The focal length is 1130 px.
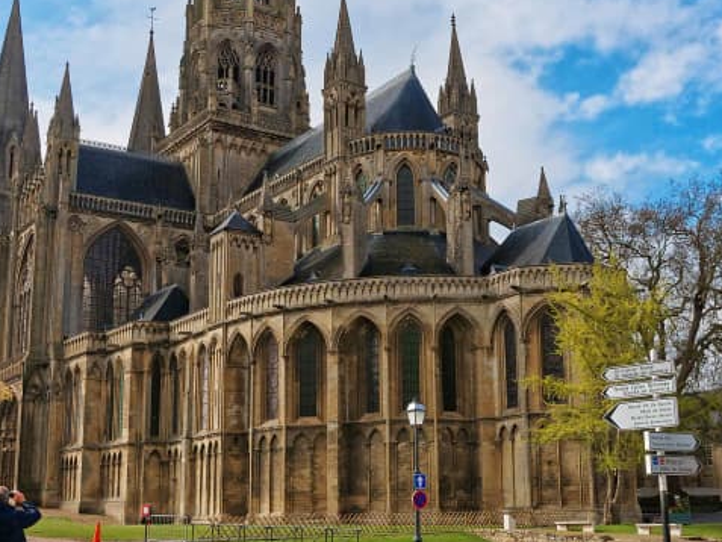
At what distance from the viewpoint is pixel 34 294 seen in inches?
2502

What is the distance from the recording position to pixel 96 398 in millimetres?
59735

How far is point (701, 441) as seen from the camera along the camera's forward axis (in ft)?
170

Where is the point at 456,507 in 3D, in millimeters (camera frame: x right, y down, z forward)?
(3650, 8995, 43989)

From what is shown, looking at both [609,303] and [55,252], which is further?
[55,252]

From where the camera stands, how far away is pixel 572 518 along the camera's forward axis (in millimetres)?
40822

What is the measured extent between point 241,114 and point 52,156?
1238 cm

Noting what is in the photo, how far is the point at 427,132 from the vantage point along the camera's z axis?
53.2 meters

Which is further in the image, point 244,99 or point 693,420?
point 244,99

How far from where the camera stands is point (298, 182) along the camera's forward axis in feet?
197

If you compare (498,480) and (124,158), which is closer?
(498,480)

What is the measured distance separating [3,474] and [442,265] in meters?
30.9

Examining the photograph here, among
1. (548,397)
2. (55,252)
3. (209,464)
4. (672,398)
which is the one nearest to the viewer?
(672,398)

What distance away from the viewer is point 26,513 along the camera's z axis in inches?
471

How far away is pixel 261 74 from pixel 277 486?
3553 cm

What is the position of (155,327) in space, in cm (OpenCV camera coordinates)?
(-1018, 277, 5684)

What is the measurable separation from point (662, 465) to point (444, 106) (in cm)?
3876

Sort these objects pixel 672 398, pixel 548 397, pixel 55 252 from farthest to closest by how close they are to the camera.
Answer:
pixel 55 252 → pixel 548 397 → pixel 672 398

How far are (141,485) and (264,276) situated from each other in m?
12.3

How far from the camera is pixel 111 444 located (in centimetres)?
5814

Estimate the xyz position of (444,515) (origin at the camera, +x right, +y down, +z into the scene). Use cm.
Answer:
(314, 913, 4329)

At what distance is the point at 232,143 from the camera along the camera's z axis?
233 ft

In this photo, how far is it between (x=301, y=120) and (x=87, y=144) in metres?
14.0
